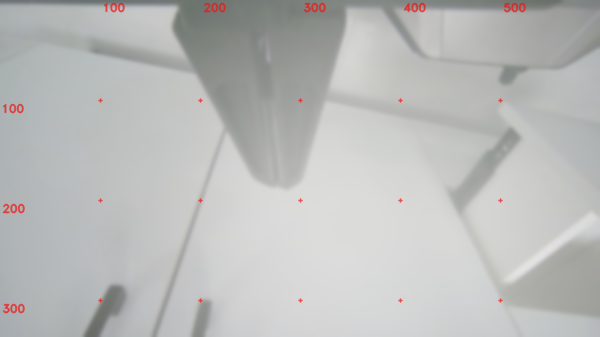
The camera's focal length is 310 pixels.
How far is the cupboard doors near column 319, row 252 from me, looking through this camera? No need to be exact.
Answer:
The depth is 0.39 meters.
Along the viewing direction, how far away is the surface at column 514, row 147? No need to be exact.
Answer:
The depth is 0.43 meters.
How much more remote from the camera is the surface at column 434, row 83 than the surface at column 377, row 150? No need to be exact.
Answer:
My estimate is 0.16 meters.
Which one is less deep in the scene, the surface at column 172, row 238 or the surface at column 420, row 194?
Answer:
The surface at column 172, row 238, it seems.
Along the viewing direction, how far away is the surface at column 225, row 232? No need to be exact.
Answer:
Depth: 0.39 meters.
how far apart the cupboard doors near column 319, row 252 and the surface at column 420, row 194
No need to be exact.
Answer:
My estimate is 0.22 meters.
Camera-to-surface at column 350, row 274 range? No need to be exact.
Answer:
Roughly 0.37 meters from the viewpoint.
